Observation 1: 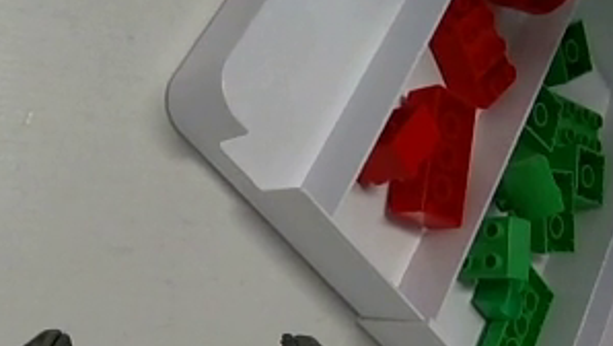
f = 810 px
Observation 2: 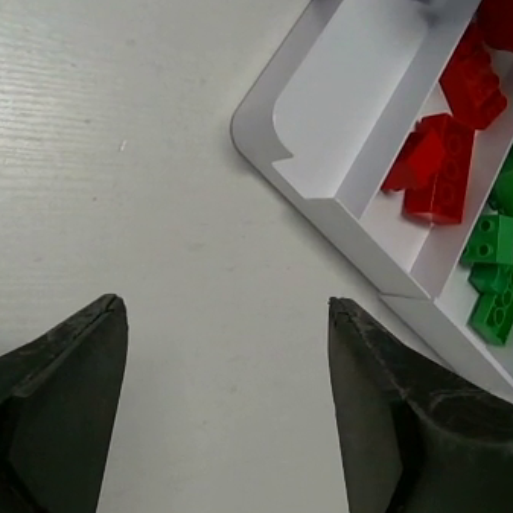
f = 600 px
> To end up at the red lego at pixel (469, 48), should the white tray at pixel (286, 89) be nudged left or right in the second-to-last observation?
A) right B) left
A
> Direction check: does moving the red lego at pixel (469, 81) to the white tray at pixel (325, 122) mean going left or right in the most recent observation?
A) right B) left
B
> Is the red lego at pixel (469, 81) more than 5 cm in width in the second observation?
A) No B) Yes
A
